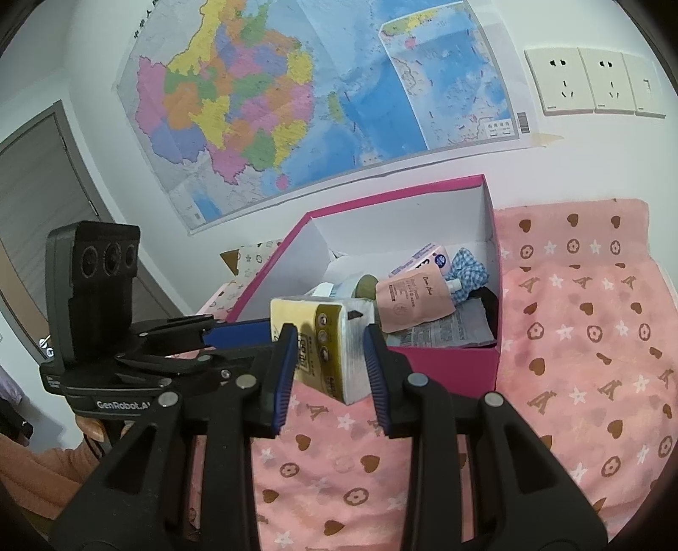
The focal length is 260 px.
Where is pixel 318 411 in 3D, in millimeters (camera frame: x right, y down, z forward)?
(-12, 163, 260)

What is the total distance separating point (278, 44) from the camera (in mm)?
288

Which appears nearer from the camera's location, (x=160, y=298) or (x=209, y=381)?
(x=209, y=381)

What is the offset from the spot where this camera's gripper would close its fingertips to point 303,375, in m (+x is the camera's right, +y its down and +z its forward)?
(-0.015, 0.024, 0.006)

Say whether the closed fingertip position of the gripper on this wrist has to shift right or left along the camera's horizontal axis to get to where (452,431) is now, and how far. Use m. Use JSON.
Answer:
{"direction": "right", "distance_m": 0.031}

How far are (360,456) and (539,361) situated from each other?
7.53 inches

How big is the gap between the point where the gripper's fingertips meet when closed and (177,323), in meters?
0.124

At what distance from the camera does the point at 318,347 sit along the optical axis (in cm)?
12.6

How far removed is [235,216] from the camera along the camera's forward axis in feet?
2.018

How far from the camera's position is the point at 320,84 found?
0.314m

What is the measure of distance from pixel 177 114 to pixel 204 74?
15.7 centimetres

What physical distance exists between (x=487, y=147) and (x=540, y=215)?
0.117 metres

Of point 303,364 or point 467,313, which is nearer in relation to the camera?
point 303,364

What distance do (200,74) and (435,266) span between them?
55.1 centimetres

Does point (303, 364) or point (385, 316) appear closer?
point (303, 364)

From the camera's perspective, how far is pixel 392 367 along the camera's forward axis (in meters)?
0.086

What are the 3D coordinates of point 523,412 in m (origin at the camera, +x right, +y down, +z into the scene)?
(0.169, 0.126, 0.152)

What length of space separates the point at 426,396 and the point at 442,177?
1.114 ft

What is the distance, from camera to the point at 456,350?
139mm

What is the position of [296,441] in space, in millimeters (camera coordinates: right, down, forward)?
(-35, 190, 235)

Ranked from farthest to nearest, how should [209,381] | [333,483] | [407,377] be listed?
[333,483] > [209,381] > [407,377]

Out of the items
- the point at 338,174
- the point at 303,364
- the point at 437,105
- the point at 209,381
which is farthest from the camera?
the point at 338,174

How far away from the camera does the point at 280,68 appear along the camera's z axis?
0.318m

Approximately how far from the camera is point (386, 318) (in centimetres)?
23.6

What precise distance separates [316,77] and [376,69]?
9.3 cm

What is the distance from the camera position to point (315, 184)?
44.5 cm

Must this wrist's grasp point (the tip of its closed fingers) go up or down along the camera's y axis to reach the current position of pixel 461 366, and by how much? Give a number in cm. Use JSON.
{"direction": "down", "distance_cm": 3.0}
